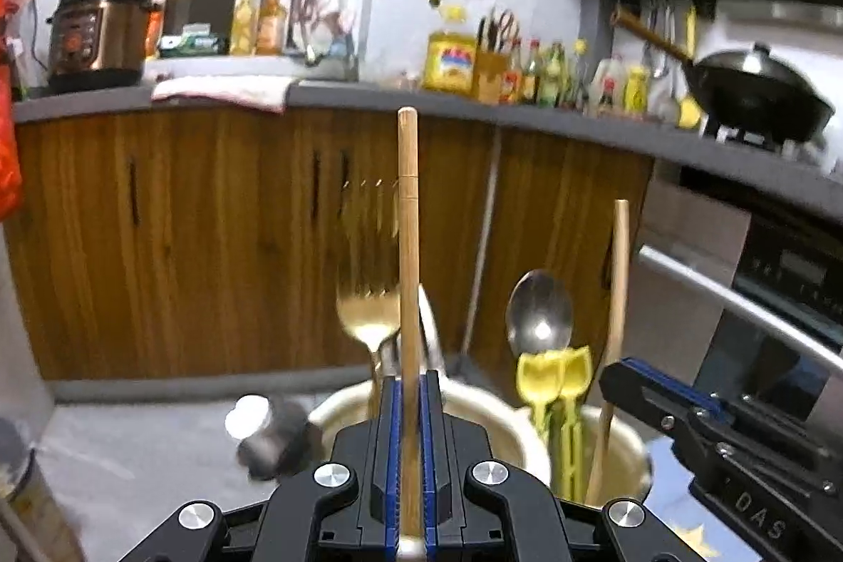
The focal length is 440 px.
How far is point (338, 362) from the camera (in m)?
1.131
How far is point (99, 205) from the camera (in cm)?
75.1
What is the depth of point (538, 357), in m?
0.211
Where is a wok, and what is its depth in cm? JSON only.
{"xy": [747, 90], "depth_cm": 55.9}
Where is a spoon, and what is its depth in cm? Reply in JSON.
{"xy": [537, 316], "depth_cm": 21.5}
